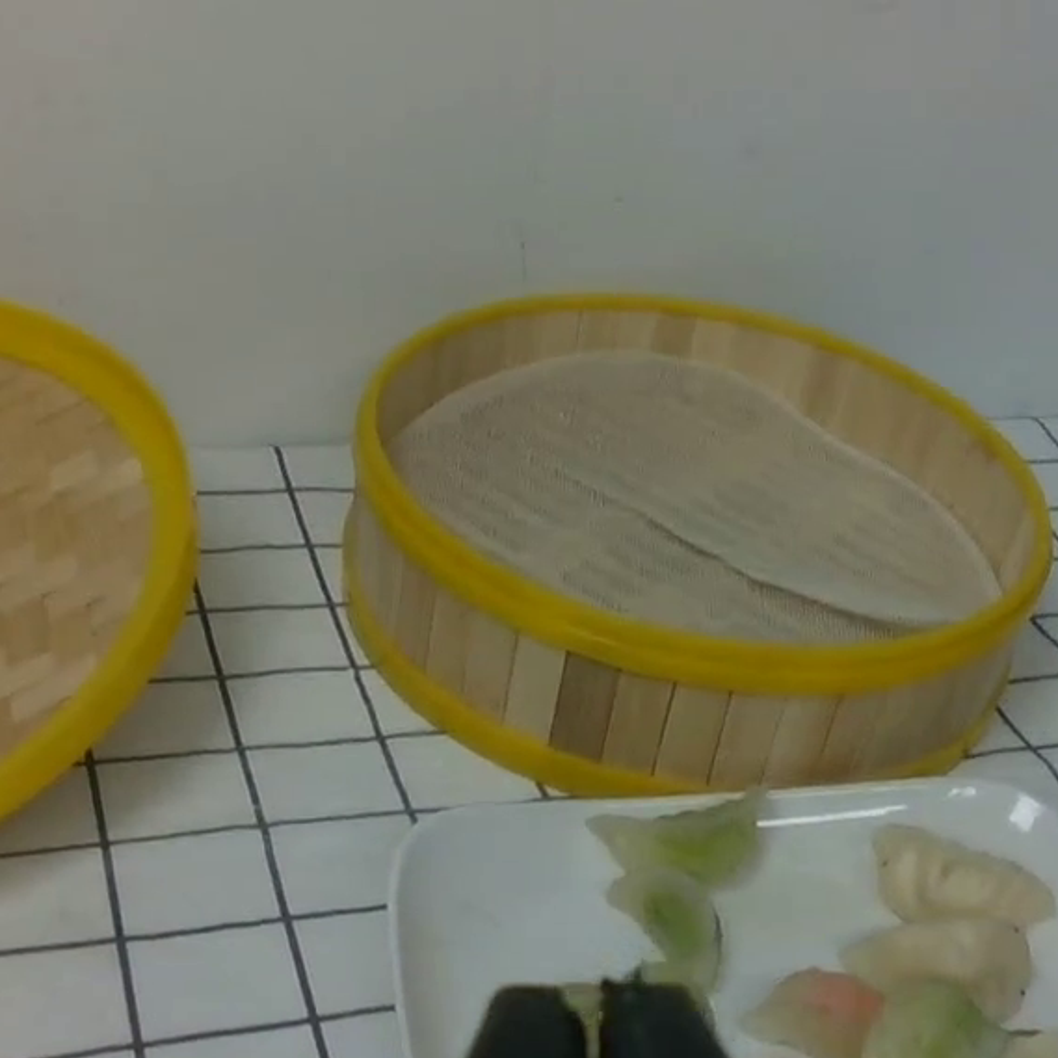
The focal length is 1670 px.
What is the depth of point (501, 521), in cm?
62.1
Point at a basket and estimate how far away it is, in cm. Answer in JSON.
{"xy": [616, 703], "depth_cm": 53.1}
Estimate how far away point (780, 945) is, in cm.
50.5
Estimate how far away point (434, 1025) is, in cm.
45.8
